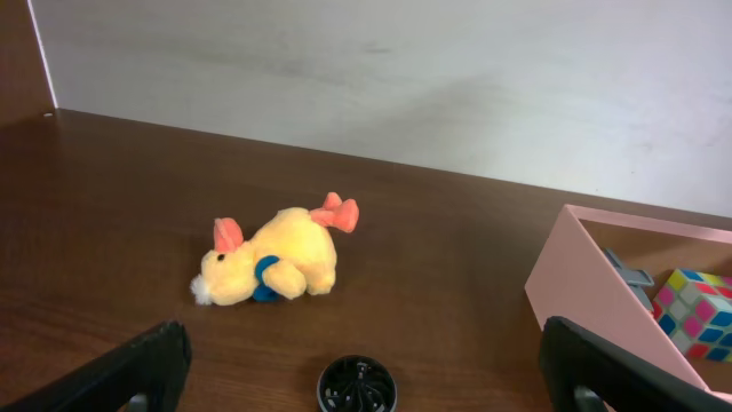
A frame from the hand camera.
### Operator check: the yellow plush toy left or right of TCP?
left

### Okay so which is closer to the fingers, the black disc or the multicoloured puzzle cube?
the black disc

### how far forward along the tool axis is the yellow plush toy relative to the finger tips
(in millimetres)
170 millimetres

